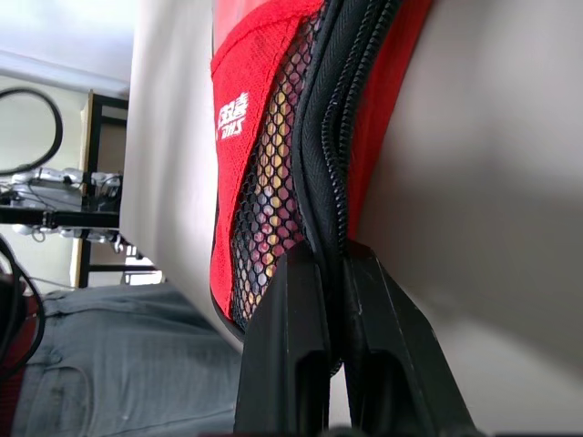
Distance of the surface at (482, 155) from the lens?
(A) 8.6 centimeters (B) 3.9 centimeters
A
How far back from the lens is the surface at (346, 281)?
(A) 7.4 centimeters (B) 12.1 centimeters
A
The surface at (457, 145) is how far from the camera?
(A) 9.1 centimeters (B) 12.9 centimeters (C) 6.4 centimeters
A
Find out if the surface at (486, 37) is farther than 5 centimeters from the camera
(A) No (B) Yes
B
